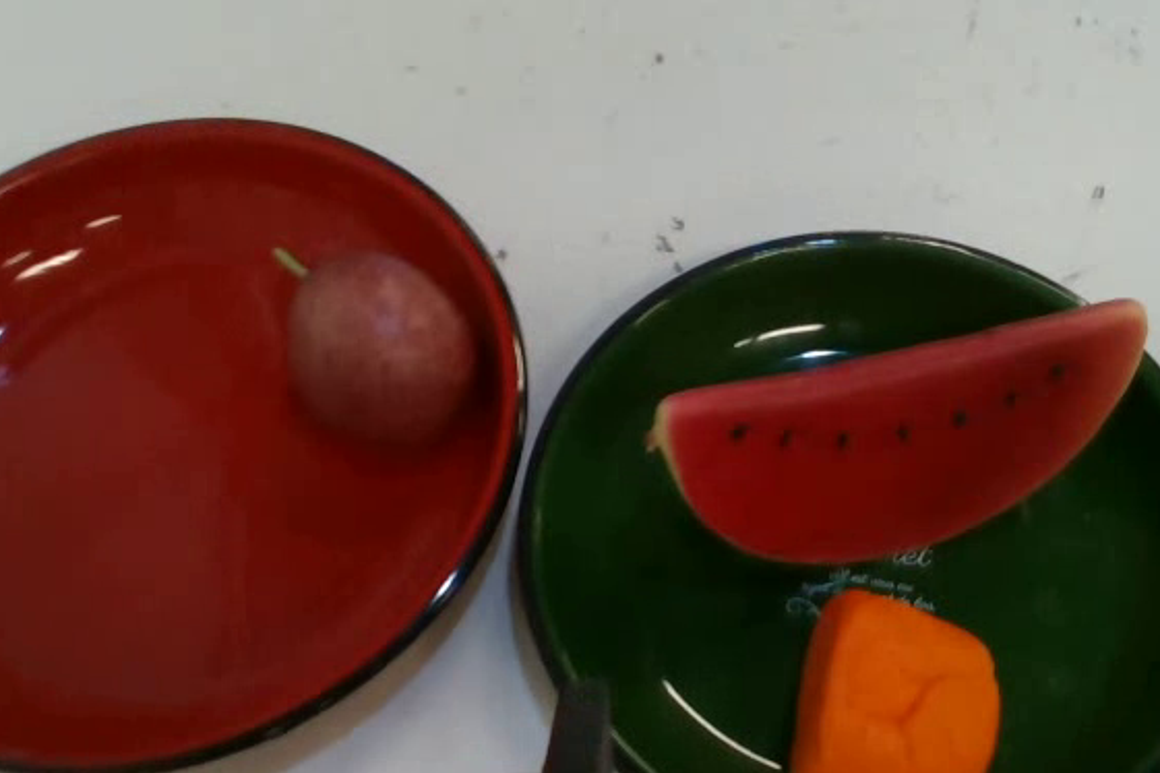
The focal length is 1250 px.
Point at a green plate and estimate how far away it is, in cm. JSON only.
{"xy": [613, 623], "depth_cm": 41.0}
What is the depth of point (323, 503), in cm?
43.9
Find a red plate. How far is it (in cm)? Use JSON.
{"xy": [158, 600], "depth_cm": 42.4}
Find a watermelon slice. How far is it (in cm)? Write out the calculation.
Location: (900, 443)
Opposite edges: (681, 496), (1118, 404)
Size in pixels = √((1118 − 681)² + (496 − 404)²) = 447 px
Physical size ≈ 14.0 cm
Distance from the camera = focal length × physical size ÷ size in pixels = 1250 × 14.0 ÷ 447 = 39.1 cm
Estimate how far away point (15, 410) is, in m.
0.457
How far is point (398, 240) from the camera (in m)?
0.462
